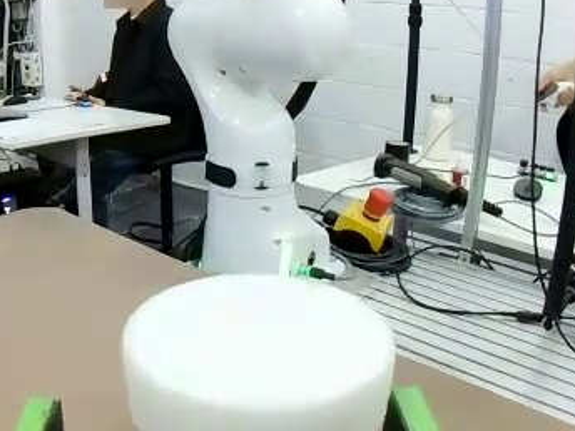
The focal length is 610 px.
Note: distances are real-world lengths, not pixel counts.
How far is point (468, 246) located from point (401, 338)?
0.968 ft

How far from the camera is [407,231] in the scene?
1.015 metres

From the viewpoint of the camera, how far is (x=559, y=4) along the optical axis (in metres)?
2.223

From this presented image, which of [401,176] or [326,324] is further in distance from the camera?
[401,176]

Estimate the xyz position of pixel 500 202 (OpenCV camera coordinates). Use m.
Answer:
(0.404, -0.026, 1.099)

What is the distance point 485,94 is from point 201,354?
86.2 centimetres

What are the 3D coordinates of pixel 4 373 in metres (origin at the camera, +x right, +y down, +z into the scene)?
(-0.192, 0.107, 0.371)

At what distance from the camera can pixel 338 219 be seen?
3.105ft

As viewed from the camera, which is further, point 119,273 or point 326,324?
point 119,273

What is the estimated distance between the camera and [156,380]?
95mm

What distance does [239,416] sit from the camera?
0.294ft

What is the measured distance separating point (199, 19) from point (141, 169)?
5.816ft

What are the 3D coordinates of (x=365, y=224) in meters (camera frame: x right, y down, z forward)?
(0.121, 0.014, 0.934)

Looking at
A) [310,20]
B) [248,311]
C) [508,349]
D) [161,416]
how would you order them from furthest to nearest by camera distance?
[508,349], [310,20], [248,311], [161,416]

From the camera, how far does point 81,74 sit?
4.255 meters

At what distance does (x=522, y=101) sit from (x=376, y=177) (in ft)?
5.237

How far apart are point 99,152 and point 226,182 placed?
1686mm

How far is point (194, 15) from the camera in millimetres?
698

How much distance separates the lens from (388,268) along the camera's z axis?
91.0 cm

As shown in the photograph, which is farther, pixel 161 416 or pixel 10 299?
pixel 10 299

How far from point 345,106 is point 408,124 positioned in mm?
1463

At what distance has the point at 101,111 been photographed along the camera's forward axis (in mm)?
2131

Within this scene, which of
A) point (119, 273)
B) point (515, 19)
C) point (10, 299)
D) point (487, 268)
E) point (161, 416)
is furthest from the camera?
point (515, 19)
